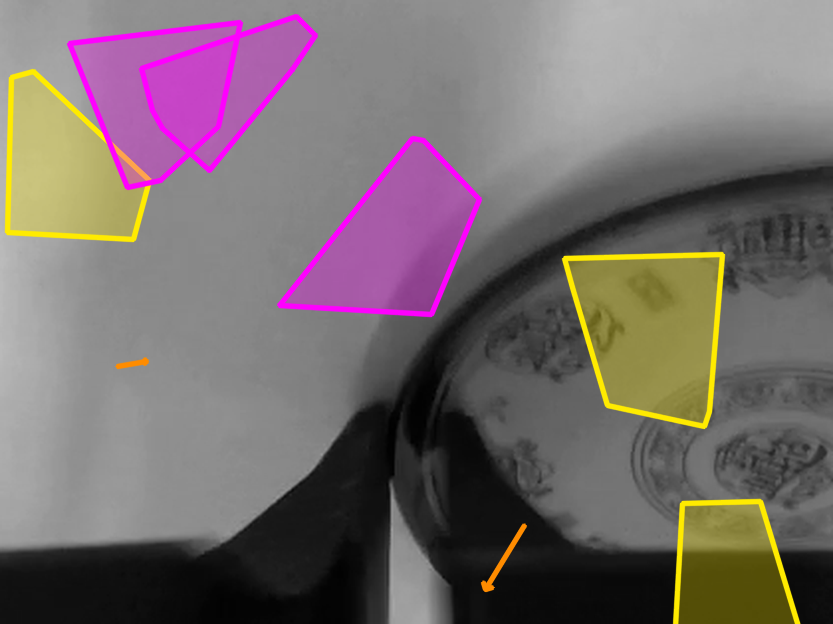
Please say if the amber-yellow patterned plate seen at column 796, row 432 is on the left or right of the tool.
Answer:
Right.
